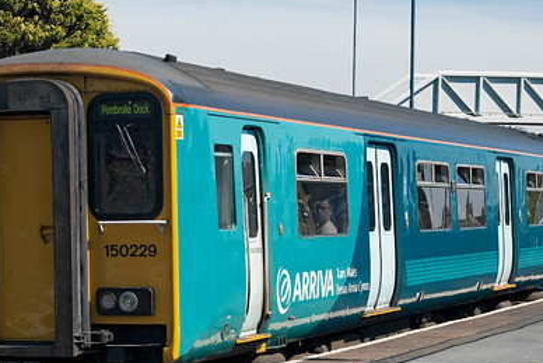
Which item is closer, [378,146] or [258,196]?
[258,196]

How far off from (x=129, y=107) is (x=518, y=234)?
1225cm

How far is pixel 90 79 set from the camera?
10.4 m

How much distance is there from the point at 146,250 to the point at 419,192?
22.8ft

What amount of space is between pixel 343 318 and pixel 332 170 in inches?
67.7

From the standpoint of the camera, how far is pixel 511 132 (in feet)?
75.1

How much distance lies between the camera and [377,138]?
15.2 m

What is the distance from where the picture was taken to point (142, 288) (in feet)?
33.3

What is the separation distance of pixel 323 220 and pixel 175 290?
361cm

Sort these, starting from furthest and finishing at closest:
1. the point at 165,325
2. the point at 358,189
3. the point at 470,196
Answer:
the point at 470,196 → the point at 358,189 → the point at 165,325

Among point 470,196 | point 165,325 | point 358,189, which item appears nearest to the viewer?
point 165,325

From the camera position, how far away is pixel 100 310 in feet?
33.5

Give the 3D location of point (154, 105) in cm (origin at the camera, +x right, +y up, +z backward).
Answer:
(-94, 61, -1023)

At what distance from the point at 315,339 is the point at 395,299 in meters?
1.41

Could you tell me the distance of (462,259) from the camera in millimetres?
18228

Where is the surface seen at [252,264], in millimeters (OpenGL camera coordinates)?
(-174, -759, -11654)

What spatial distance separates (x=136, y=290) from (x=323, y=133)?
3.98m

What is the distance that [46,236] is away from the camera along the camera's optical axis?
10203 millimetres

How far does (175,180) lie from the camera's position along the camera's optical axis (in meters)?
10.2

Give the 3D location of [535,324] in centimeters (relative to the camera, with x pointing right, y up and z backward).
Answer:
(356, -193, -1721)

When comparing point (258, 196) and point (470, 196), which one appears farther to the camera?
point (470, 196)

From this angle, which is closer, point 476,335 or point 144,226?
point 144,226

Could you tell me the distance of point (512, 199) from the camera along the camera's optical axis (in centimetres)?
2106
